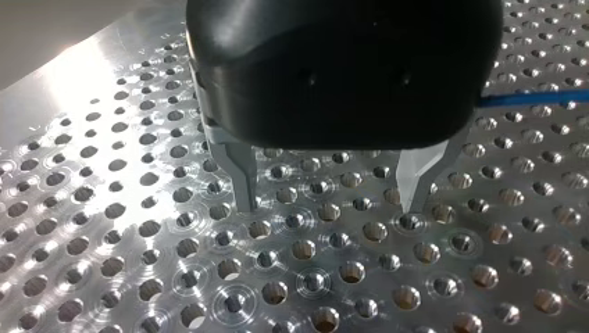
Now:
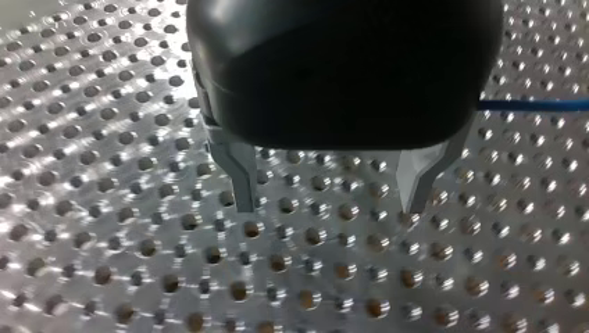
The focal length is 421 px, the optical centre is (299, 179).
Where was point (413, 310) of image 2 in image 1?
out of view
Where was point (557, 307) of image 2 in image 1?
out of view
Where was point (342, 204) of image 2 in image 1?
[469, 269]
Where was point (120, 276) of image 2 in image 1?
out of view
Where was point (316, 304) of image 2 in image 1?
out of view
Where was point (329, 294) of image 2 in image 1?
out of view
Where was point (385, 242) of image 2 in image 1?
[552, 297]
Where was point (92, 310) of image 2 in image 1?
out of view
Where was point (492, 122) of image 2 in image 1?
[559, 114]
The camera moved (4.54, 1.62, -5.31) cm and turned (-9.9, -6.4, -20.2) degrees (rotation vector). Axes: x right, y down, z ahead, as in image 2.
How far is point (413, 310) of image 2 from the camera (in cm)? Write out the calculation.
Match in image 1: out of view, so can't triangulate
Estimated depth ≈ 17.4 cm
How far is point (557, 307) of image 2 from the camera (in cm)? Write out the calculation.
Match in image 1: out of view, so can't triangulate
Estimated depth ≈ 17.9 cm
